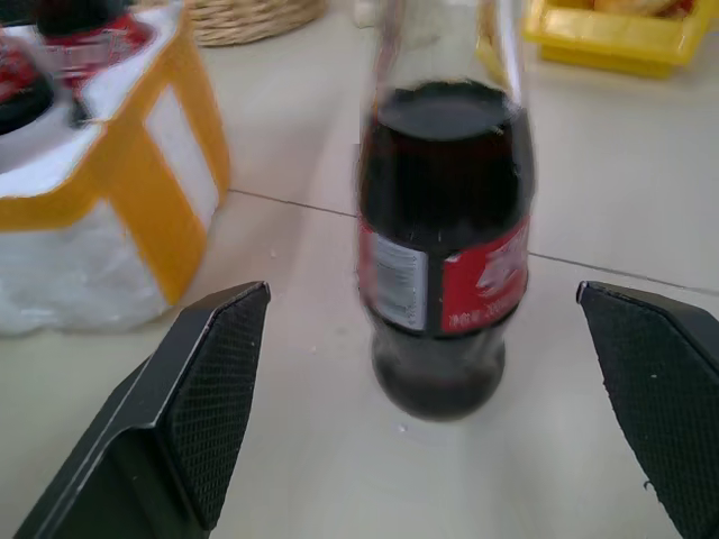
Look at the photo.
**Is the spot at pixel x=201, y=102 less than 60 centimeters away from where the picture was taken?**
Yes

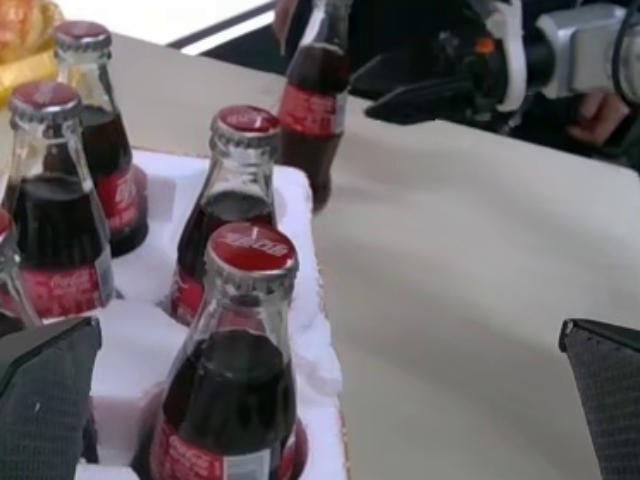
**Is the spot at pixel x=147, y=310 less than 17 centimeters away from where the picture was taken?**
No

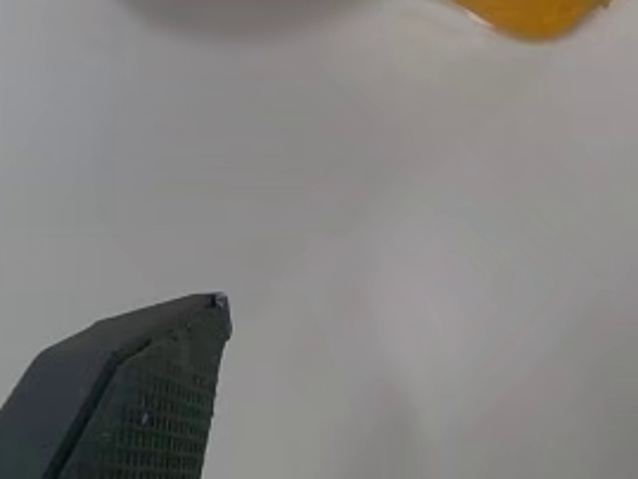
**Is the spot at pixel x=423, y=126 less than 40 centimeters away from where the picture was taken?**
Yes

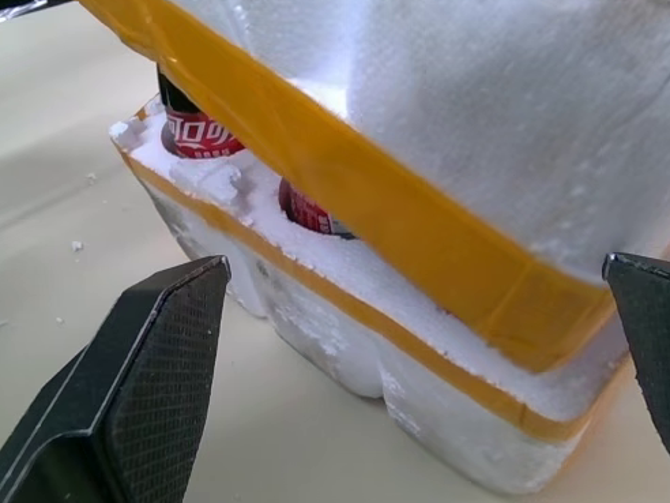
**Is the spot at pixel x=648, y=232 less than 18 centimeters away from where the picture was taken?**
Yes

